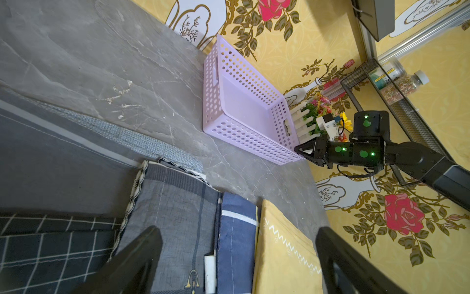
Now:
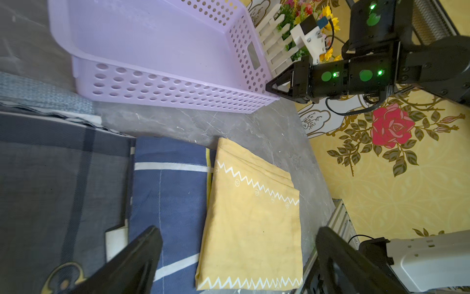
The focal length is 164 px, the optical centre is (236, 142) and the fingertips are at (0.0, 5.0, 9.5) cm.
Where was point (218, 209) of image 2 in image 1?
[265, 258]
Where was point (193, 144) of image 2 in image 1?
[250, 202]
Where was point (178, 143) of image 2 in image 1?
[242, 200]
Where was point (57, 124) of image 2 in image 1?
[193, 179]
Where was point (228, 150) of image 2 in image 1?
[270, 210]
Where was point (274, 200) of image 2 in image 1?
[301, 263]
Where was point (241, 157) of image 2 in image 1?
[278, 218]
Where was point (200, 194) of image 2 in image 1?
[251, 243]
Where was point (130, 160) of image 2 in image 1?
[218, 208]
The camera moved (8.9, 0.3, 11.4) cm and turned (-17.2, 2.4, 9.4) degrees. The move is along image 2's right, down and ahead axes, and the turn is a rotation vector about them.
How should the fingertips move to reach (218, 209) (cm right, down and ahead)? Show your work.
Same point in image 1: (265, 258)
Lens distortion: small
Corrected for the turn = (265, 258) rotated by (17.2, -2.4, -9.4) degrees = (267, 191)
Shift in x = 267 - 218 = 49 px
Pixels from centre = 267 - 236 = 31 px
Depth = (focal length · move right - pixels from centre · move ahead) / shift = (164 · 8.9 - 31 · 11.4) / 49 = (1459.6 - 353.4) / 49 = 1106.2 / 49 = 22.6 cm
Right of the camera ≈ -2.5 cm
Down from the camera ≈ 8.7 cm
Offset = (right, down, depth) - fingertips = (-2.5, 8.7, 22.6) - (0.0, 5.0, 9.5) = (-2.5, 3.7, 13.1) cm
If I closed now, would that point be between the fingertips? no
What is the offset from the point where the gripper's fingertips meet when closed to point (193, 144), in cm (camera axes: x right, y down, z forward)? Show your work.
Same point in image 1: (250, 202)
Lens distortion: small
Corrected for the turn = (250, 202) rotated by (17.2, -2.4, -9.4) degrees = (248, 148)
Shift in x = 248 - 193 = 55 px
Pixels from centre = 248 - 236 = 12 px
Depth = (focal length · move right - pixels from centre · move ahead) / shift = (164 · 8.9 - 12 · 11.4) / 55 = (1459.6 - 136.8) / 55 = 1322.8 / 55 = 24.1 cm
Right of the camera = (x - centre x) · depth / focal length = (193 - 236) · 24.1 / 164 = -6.3 cm
Down from the camera = (y - centre y) · depth / focal length = (144 - 142) · 24.1 / 164 = 0.3 cm
Offset = (right, down, depth) - fingertips = (-6.3, 0.3, 24.1) - (0.0, 5.0, 9.5) = (-6.3, -4.7, 14.6) cm
If I closed now, would that point be between the fingertips? no
